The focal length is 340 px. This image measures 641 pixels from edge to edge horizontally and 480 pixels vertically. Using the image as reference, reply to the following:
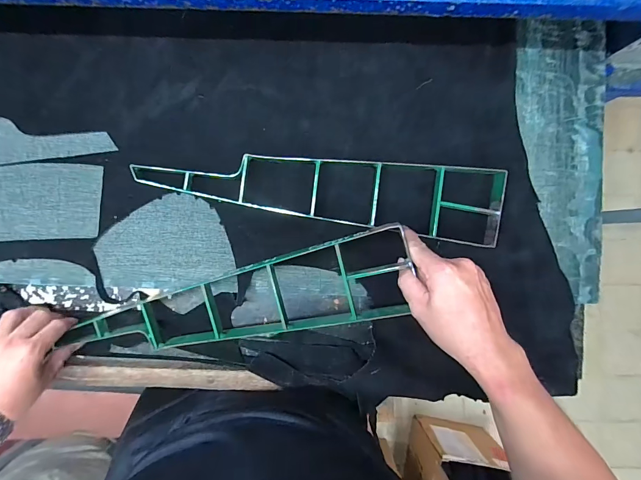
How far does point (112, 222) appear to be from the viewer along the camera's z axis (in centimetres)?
46.8

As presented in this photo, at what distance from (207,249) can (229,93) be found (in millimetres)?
217

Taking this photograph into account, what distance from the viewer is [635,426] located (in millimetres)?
1586

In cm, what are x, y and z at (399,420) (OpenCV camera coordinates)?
(34.0, 78.3, 152.3)

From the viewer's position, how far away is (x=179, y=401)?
0.48 metres

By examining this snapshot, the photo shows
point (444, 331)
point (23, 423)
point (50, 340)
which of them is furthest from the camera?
point (23, 423)

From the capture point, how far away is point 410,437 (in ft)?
4.99

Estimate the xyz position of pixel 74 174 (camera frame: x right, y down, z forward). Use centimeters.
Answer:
(-34.7, -9.3, 46.4)

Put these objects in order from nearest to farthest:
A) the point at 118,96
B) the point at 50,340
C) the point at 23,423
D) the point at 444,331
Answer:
1. the point at 444,331
2. the point at 50,340
3. the point at 118,96
4. the point at 23,423

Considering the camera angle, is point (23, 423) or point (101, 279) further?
point (23, 423)

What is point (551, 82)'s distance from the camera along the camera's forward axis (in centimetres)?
48.3

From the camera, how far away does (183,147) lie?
46.6 centimetres

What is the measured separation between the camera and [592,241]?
0.49 m

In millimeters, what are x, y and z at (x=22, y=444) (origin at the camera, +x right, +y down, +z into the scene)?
(-1160, 793, 1298)

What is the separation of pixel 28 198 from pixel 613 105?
6.716 ft

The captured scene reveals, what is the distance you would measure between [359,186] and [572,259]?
0.32m

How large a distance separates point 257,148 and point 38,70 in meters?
0.32

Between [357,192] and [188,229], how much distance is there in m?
0.24

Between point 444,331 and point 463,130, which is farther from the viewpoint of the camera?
point 463,130

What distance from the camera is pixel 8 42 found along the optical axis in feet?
1.44

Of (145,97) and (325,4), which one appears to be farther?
(145,97)

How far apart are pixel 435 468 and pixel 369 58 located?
133.6cm

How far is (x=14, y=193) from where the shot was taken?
0.46 metres
